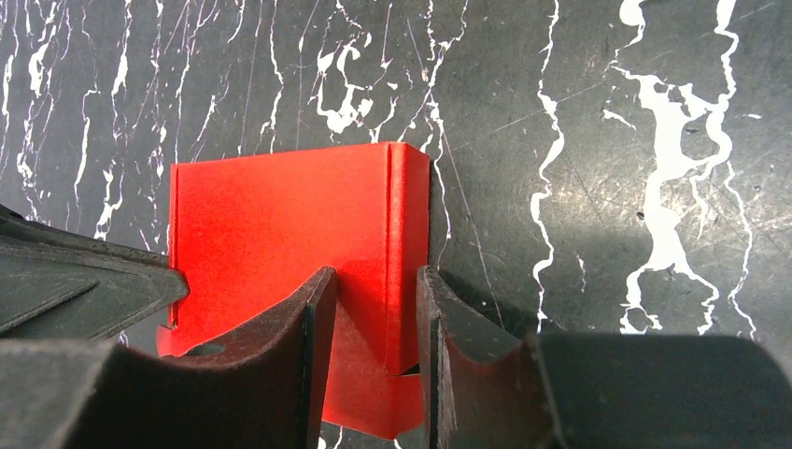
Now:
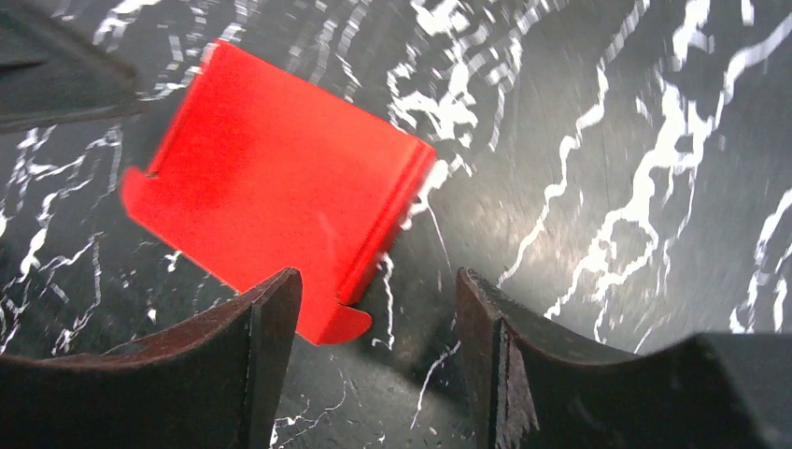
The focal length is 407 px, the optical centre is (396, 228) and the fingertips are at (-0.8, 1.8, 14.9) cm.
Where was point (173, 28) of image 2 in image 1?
[144, 190]
